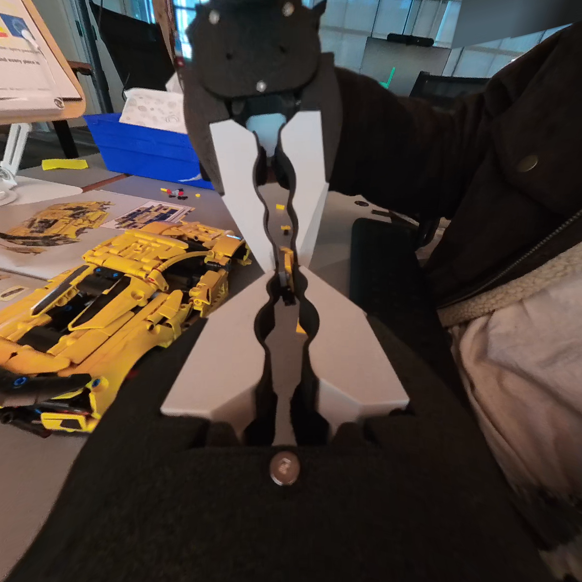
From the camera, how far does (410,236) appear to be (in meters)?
0.438

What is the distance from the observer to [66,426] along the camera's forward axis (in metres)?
0.151

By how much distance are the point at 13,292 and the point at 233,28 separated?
28.4cm

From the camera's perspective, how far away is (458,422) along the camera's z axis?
6.1cm

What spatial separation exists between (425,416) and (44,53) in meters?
0.628

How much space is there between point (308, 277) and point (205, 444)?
8.0 centimetres

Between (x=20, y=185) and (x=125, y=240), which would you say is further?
(x=20, y=185)

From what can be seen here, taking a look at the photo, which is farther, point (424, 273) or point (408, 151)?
point (424, 273)

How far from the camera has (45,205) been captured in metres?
0.381

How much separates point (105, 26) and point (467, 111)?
140.2cm

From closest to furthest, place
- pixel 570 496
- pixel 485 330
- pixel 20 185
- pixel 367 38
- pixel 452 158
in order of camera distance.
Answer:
1. pixel 570 496
2. pixel 485 330
3. pixel 452 158
4. pixel 20 185
5. pixel 367 38

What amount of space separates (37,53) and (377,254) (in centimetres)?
56.9

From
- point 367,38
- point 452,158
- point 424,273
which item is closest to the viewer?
point 452,158

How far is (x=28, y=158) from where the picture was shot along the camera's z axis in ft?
7.588

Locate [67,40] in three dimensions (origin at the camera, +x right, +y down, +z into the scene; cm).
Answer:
(-292.1, -326.6, 333.1)

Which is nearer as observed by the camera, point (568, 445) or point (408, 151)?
point (568, 445)

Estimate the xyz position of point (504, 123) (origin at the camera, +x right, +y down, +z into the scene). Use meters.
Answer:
(0.210, -0.165, 0.249)

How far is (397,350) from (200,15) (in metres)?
0.197

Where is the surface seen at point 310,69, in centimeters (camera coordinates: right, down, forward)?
(1.1, -12.3, 14.2)

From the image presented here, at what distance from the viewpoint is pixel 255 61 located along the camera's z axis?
0.462 feet

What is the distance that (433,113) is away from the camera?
0.950 feet

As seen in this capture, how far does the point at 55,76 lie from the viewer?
38.2 cm

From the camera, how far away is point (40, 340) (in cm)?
16.4
